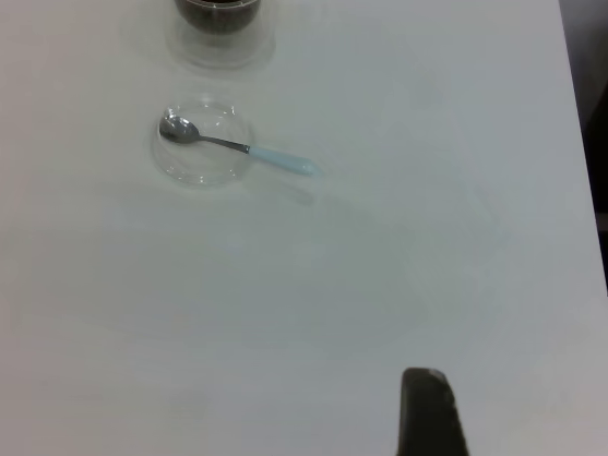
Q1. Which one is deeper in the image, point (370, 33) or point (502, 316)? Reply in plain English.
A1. My answer is point (370, 33).

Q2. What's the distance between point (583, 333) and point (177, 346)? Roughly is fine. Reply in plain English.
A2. ~12 inches

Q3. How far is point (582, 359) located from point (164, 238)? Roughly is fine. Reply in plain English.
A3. It's about 13 inches.

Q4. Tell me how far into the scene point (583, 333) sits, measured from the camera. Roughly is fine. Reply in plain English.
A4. Close to 20 inches.

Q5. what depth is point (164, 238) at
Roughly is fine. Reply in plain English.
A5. It's about 20 inches away.

